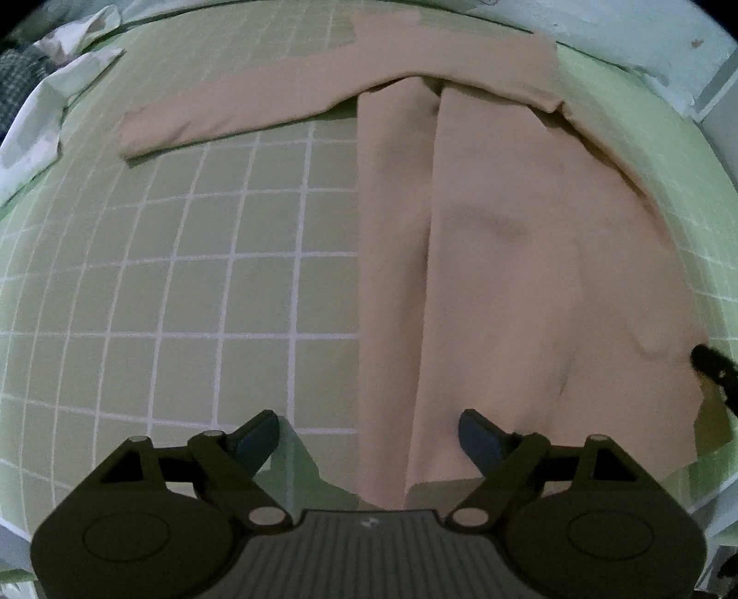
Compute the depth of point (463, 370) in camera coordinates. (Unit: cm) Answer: Approximately 15.5 cm.
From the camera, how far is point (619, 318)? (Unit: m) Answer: I'd estimate 0.180 m.
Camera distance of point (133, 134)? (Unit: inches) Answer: 8.0 in.
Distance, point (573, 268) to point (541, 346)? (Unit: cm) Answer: It's about 6.1 cm.
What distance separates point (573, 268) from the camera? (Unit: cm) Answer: Depth: 17.8 cm.
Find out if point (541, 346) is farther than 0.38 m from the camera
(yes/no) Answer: No.
